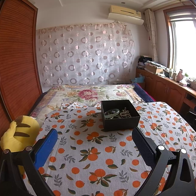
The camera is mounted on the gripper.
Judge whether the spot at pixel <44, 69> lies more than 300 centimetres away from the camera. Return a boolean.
false

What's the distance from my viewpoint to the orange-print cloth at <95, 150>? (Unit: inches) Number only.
9.5

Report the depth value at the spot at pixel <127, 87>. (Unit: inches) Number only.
59.0

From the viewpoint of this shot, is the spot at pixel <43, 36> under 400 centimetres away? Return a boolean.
true

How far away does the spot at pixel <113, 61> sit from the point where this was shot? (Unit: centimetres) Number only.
208.9

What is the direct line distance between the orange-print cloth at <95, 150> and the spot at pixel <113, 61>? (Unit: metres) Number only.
2.150

